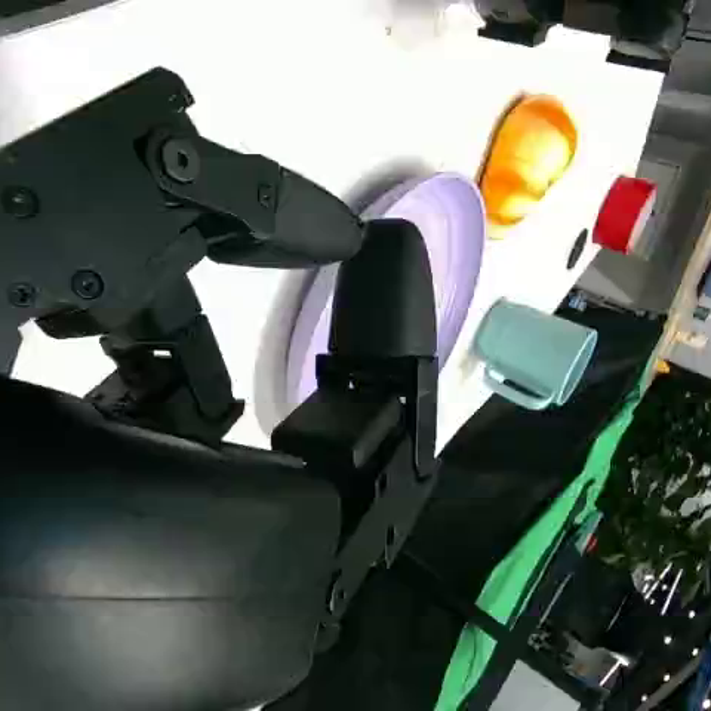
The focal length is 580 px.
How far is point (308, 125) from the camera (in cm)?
25.9
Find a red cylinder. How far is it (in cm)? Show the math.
Pixel: (627, 215)
Opposite edges: (607, 249), (641, 178)
Size in pixels = sqrt((641 - 607)^2 + (249 - 178)^2) = 79 px
Actual size ≈ 10.0 cm
Depth = focal length * actual size / size in pixels = 580 * 10.0 / 79 = 73.4 cm
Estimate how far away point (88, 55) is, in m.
0.17
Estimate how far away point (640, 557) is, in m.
4.07
